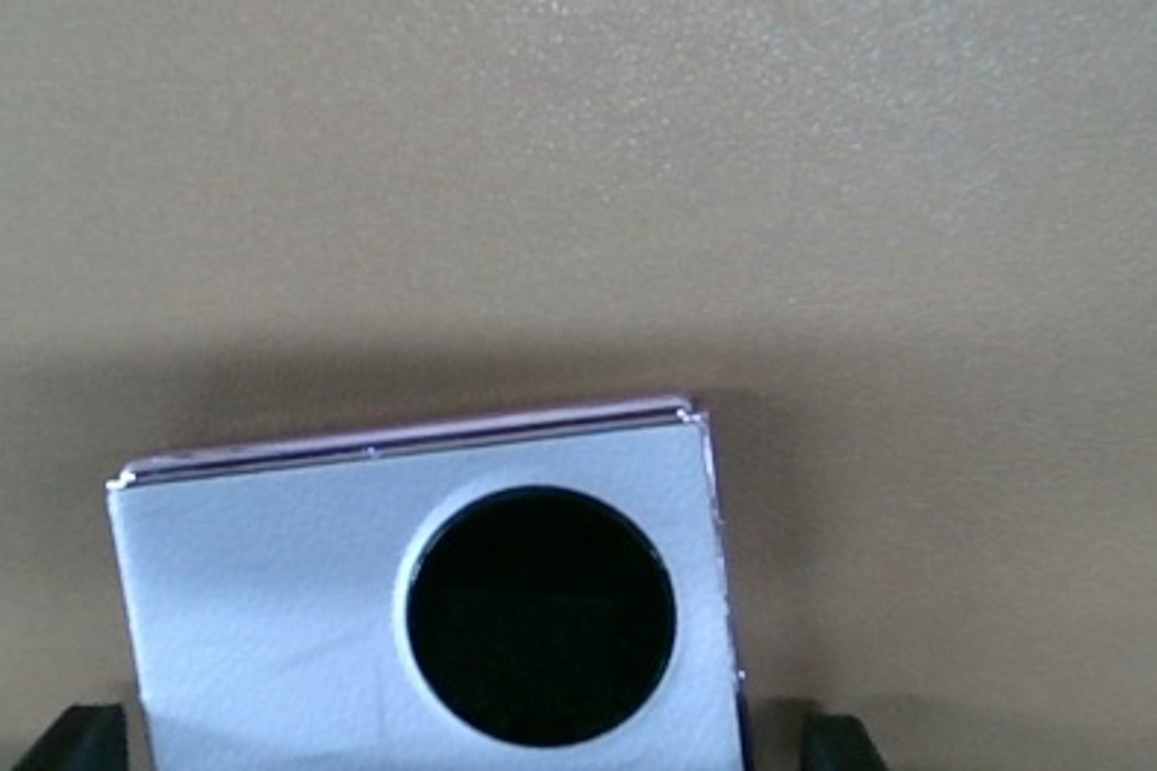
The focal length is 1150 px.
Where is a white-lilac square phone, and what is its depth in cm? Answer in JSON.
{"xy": [428, 681], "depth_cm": 12.9}
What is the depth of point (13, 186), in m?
0.145
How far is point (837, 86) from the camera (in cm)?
13.9
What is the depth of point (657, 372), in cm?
14.3
